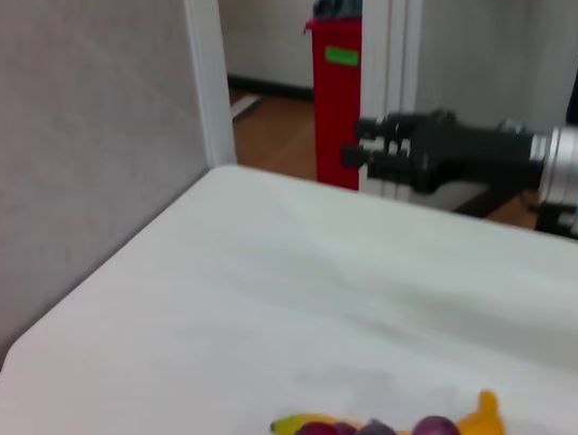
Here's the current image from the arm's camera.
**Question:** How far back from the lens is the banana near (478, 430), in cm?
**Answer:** Approx. 55.4 centimetres

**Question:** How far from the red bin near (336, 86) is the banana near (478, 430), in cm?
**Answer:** Approx. 151.7 centimetres

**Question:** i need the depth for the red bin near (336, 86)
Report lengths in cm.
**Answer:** Approx. 195.8 centimetres

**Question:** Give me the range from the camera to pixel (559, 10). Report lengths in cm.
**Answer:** Approx. 202.3 centimetres

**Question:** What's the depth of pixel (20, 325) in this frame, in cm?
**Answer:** Approx. 71.7 centimetres

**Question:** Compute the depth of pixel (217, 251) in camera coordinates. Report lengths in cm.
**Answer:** Approx. 81.5 centimetres

